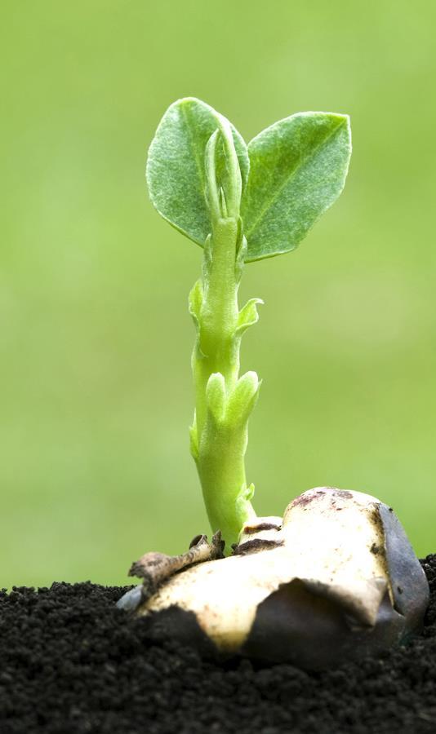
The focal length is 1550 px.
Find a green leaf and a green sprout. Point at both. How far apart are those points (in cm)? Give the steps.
Green leaf: at (187, 165), depth ~ 16.4 cm
Green sprout: at (232, 238), depth ~ 15.7 cm
Difference across the image ~ 0.9 cm
Depth difference = 16.4 - 15.7 = 0.7 cm
Total distance = sqrt(difference across the image**2 + depth difference**2) = sqrt(0.9**2 + 0.7**2) = 1.1 cm
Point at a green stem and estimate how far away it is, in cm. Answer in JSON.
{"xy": [222, 351], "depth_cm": 15.8}
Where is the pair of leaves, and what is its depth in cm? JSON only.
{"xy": [266, 174], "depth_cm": 16.4}
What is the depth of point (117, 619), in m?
0.140
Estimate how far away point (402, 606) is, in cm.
14.1
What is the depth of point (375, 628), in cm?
13.7
